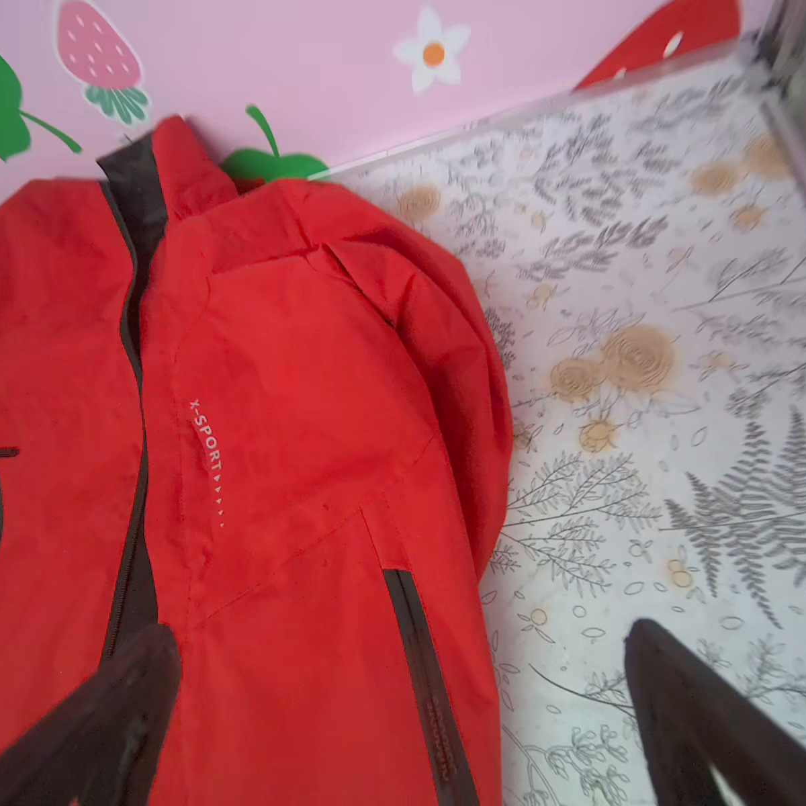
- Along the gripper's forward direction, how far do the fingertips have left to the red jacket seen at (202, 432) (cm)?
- 22.6cm ahead.
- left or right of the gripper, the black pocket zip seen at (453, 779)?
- right
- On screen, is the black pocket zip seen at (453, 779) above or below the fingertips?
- The black pocket zip seen at (453, 779) appears below the fingertips in the 2D image.
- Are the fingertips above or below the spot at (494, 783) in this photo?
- The fingertips appear above the spot at (494, 783) in the photo.
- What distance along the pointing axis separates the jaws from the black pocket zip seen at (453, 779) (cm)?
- Something like 5.5cm.
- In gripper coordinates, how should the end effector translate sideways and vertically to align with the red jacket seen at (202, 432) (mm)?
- To center the red jacket seen at (202, 432) on the tool axis, the gripper moves 148mm left and 82mm down.
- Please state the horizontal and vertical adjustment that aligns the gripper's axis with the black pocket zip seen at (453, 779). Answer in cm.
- It's 2.5cm right and 16.1cm down in the gripper's frame.
